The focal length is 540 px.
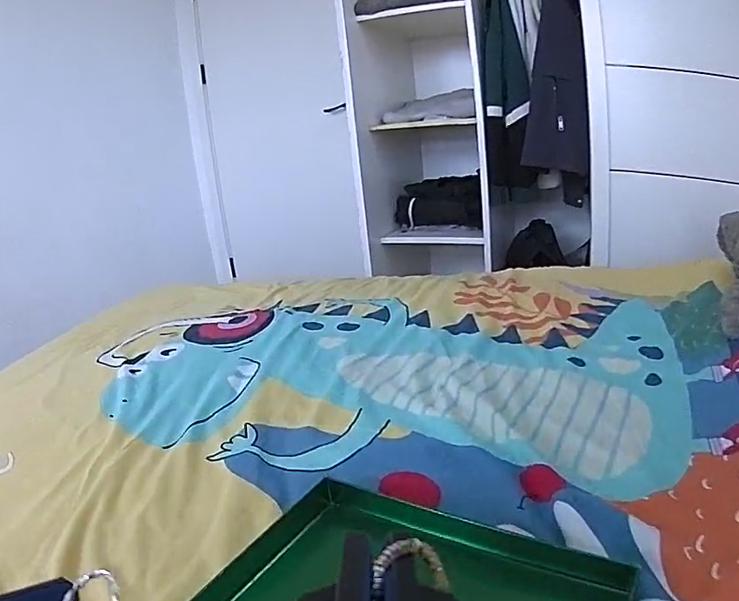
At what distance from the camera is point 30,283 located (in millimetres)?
1805

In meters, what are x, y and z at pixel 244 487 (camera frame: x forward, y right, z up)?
(0.527, -0.133, -0.194)

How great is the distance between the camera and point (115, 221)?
2183 millimetres

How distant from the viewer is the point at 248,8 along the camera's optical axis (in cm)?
222.5

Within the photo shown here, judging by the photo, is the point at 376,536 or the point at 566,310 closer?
the point at 376,536

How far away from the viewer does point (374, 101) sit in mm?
1716

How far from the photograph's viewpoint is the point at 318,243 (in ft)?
8.127

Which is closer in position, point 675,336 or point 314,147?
point 675,336

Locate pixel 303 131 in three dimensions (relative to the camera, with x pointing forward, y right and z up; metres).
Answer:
(2.325, -0.292, 0.771)

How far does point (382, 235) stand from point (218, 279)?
130.5 centimetres

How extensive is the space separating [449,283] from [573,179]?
77.8 centimetres

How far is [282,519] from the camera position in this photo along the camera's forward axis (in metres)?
0.438

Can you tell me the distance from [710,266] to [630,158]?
0.476 metres

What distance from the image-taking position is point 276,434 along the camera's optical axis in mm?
629

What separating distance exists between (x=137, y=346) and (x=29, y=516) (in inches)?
21.08

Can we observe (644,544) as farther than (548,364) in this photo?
No

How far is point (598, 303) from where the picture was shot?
93.9 centimetres

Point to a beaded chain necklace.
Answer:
(408, 544)
